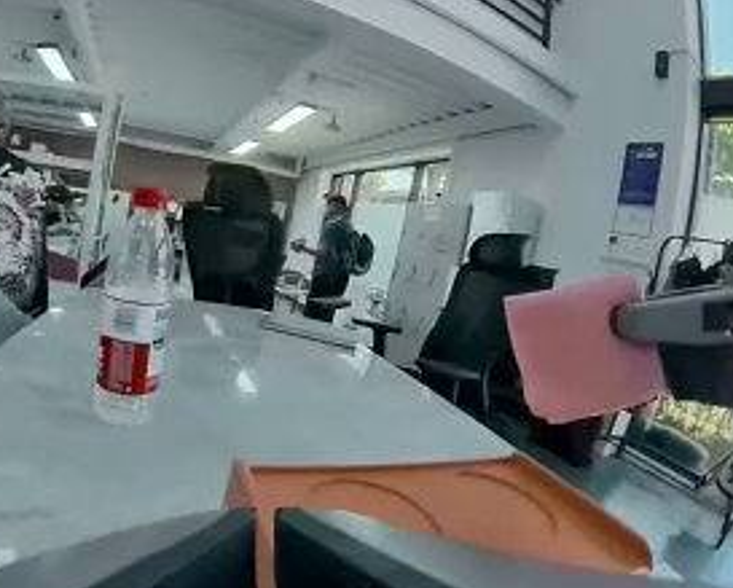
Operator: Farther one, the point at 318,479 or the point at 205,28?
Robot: The point at 205,28, it's more distant.
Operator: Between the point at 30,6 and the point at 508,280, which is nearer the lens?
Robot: The point at 508,280 is closest.
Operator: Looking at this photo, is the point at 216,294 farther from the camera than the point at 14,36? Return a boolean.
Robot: false
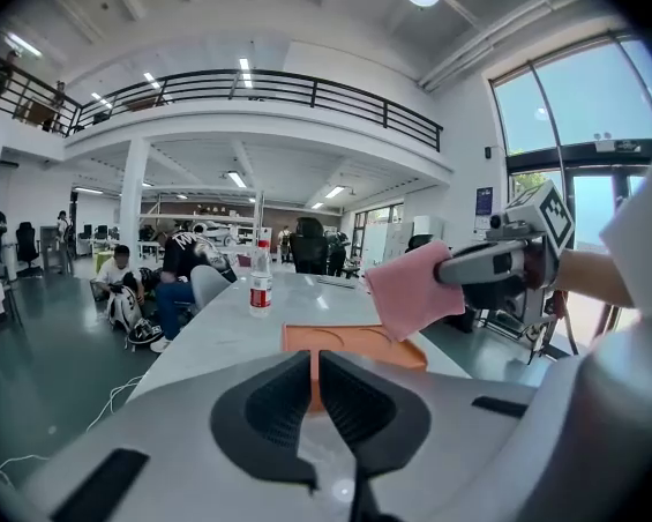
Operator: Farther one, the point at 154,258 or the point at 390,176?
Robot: The point at 390,176, it's more distant.
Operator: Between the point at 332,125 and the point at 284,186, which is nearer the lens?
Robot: The point at 332,125 is closest.
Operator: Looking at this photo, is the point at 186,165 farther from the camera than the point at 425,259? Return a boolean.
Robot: true
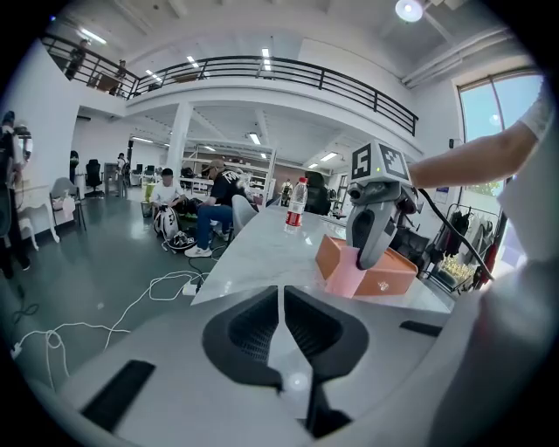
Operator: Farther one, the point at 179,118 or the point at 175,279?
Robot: The point at 179,118, it's more distant.
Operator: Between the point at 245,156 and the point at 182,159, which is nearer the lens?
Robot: The point at 182,159 is closest.
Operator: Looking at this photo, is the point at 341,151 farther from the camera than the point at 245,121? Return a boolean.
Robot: true
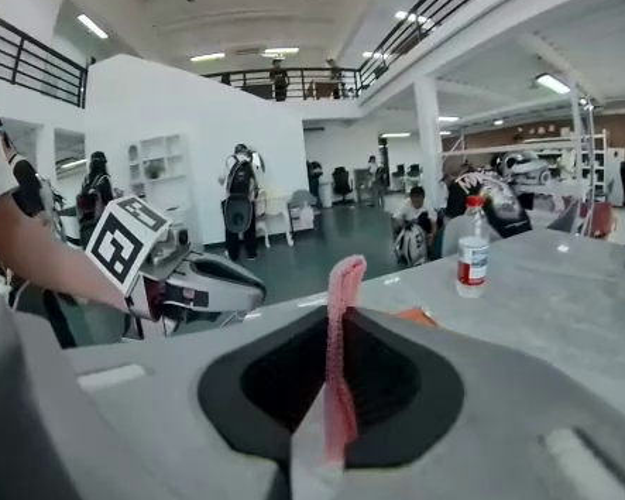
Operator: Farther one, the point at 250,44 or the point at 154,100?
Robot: The point at 250,44, it's more distant.
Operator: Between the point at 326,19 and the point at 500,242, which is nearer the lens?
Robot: The point at 500,242 is closest.
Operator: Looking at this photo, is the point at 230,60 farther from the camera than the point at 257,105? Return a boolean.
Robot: true
